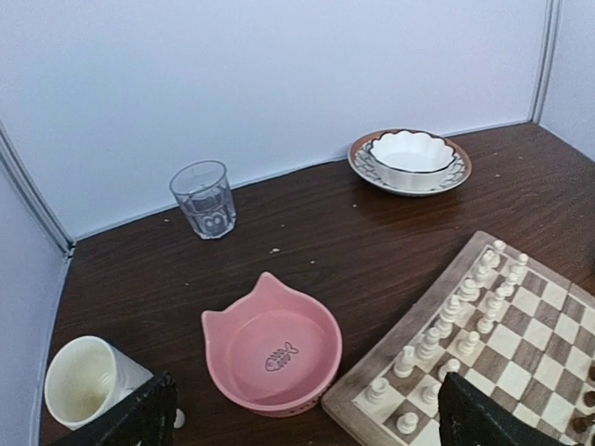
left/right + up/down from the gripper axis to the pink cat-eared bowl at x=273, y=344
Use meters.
left by 0.036 m, down by 0.142 m
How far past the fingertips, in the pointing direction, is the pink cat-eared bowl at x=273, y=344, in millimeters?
166 mm
